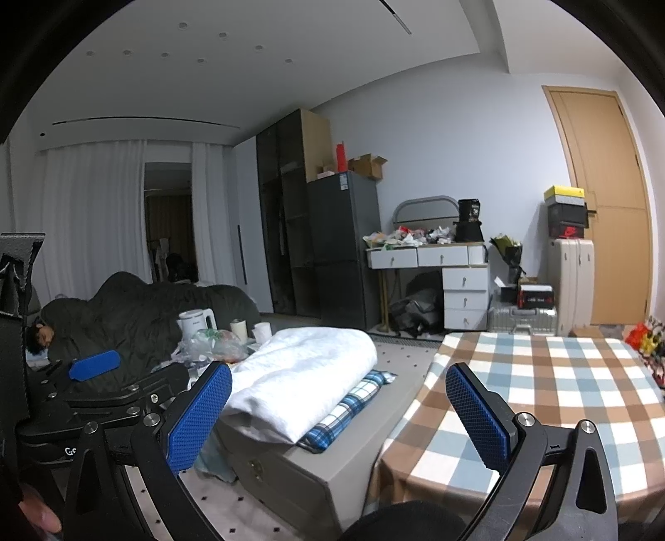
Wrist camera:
Depth estimate for the point at (195,138), please. Give it in meters. Answer in a sentence. -> That's 2.48 meters.
Depth to the point at (160,267), please. Give it in meters. Tell me briefly. -> Estimated at 3.37 meters.
Range to the point at (314,282), in meters? Tell me briefly. -> 2.33 meters, roughly.
Checking: how far is the point at (223,269) from my camera right now, in meters? Tell me briefly. -> Close to 2.96 meters.
From the viewpoint of this shot, is the point at (254,254) under 6.7 meters away? True or false? -> True.
The point at (223,269) to the point at (314,282), how far, in meters? Tell me briefly. -> About 1.38 meters.
Give the 3D distance separating the point at (160,267) and the point at (254,254). Give it in meters. Tell me briefly. -> Roughly 2.00 meters in a straight line.
I want to know how far the point at (274,246) is from the camera. Give it in meters. Tell me briefly. -> 2.62 meters from the camera.
